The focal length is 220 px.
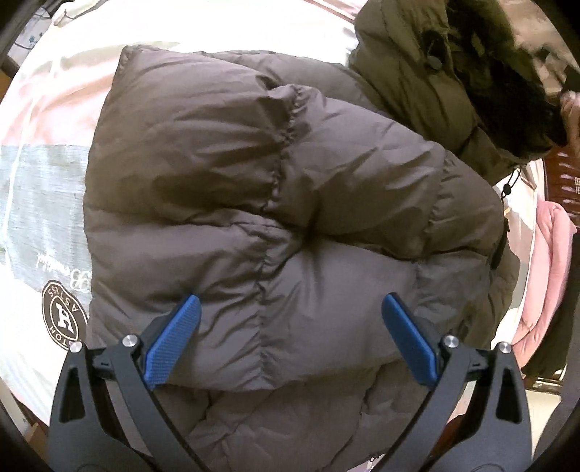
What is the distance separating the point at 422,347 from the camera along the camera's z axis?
0.214 feet

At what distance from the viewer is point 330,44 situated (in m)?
0.177

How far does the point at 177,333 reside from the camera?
0.248 ft

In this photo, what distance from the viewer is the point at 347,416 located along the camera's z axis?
0.596ft

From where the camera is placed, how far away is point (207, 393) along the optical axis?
14.3cm

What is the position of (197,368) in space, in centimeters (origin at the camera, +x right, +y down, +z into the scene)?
(-4.8, 7.1, 9.3)

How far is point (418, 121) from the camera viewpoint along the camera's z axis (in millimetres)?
156

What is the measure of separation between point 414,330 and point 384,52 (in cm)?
20.9

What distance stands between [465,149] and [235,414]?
0.339 m

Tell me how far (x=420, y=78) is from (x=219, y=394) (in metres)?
0.317

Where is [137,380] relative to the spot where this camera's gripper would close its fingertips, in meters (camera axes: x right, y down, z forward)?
(-0.045, 0.009, -0.087)

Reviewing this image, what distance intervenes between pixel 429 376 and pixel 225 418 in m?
0.183

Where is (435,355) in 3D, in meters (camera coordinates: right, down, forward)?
(0.053, 0.045, 0.059)

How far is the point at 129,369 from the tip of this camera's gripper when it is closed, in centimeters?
9.8

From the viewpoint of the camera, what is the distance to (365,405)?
191mm

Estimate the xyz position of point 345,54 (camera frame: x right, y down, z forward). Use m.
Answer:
(0.062, -0.196, 0.182)

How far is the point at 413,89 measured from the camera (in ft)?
0.459

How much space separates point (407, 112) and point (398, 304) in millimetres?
163

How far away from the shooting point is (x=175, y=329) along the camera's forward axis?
0.074 meters
